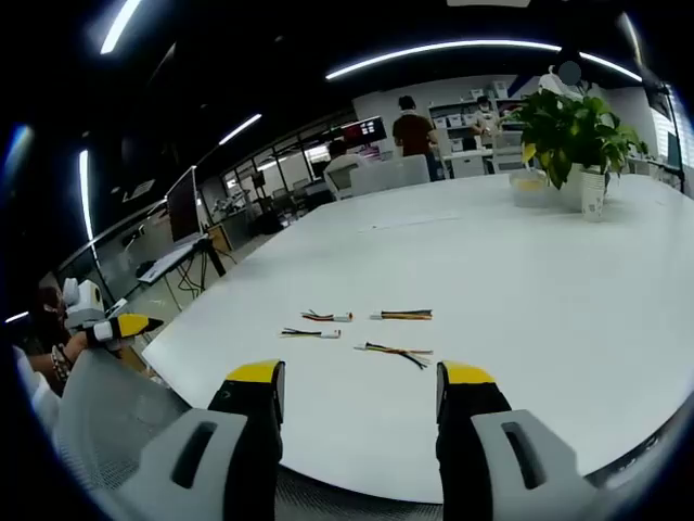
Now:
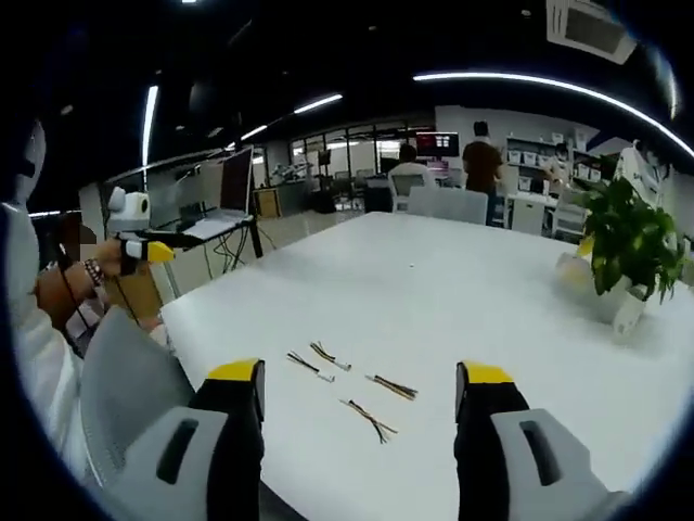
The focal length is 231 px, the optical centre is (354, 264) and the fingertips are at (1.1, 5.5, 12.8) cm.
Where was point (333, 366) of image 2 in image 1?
[334, 323]
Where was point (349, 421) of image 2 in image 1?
[372, 362]
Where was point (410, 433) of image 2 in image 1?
[444, 347]
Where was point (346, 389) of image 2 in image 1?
[355, 336]
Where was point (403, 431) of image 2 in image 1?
[436, 349]
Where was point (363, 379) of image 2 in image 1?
[370, 321]
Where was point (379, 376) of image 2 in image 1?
[385, 311]
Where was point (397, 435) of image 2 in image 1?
[433, 355]
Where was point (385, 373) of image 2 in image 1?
[389, 308]
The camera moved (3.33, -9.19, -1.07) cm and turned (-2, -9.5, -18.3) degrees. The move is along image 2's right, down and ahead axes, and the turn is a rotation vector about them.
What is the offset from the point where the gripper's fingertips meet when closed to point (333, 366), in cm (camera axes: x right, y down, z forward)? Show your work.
In image 1: (334, 323)
Lens distortion: too large to triangulate
Depth ≈ 33.6 cm
Right of the camera ≈ -3.3 cm
Down from the camera ≈ 16.0 cm
Offset = (right, down, depth) - fingertips = (-3.3, 16.0, 33.6) - (1.1, 5.5, 12.8) = (-4.4, 10.5, 20.8) cm
Between the fingers? no
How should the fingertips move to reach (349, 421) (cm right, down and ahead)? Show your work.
In image 1: (372, 362)
Lens distortion: too large to triangulate
Depth ≈ 24.4 cm
Right of the camera ≈ -0.6 cm
Down from the camera ≈ 20.0 cm
Offset = (right, down, depth) - fingertips = (-0.6, 20.0, 24.4) - (1.1, 5.5, 12.8) = (-1.7, 14.5, 11.6) cm
Between the fingers? no
